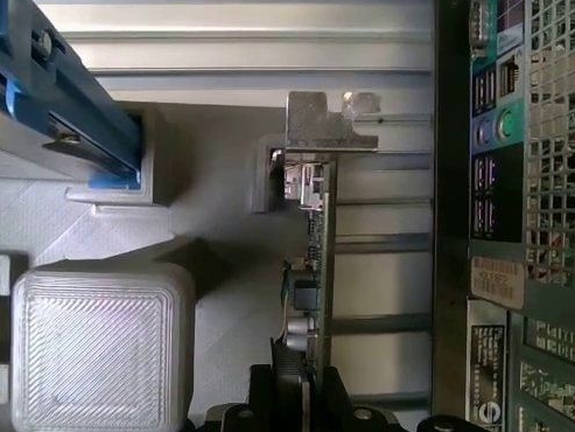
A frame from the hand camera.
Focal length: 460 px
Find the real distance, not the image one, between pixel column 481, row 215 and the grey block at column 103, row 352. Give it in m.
0.172

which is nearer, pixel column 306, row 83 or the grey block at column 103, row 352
grey block at column 103, row 352

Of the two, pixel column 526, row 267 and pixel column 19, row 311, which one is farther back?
pixel column 526, row 267

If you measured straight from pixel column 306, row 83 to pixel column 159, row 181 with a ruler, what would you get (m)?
0.087

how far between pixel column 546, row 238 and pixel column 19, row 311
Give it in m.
0.159

